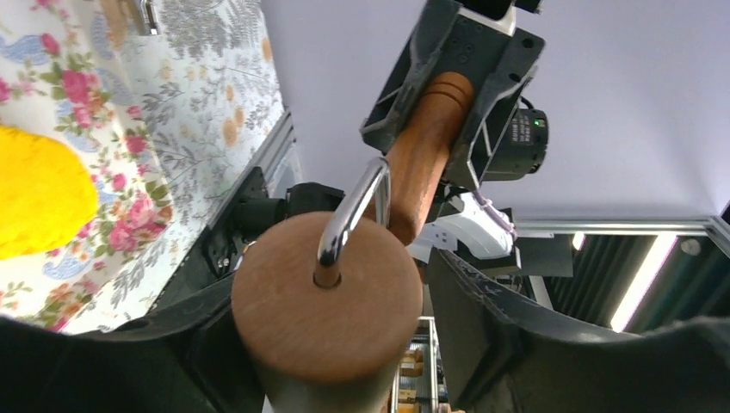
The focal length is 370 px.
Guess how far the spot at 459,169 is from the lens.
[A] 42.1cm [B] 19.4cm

B

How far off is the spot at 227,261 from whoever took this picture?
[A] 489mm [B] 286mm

A

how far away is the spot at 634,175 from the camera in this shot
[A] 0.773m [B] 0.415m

A

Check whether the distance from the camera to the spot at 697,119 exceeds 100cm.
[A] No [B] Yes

A

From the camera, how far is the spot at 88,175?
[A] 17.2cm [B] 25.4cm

B

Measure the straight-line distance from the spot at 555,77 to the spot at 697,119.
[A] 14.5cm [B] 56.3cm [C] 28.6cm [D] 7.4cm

C

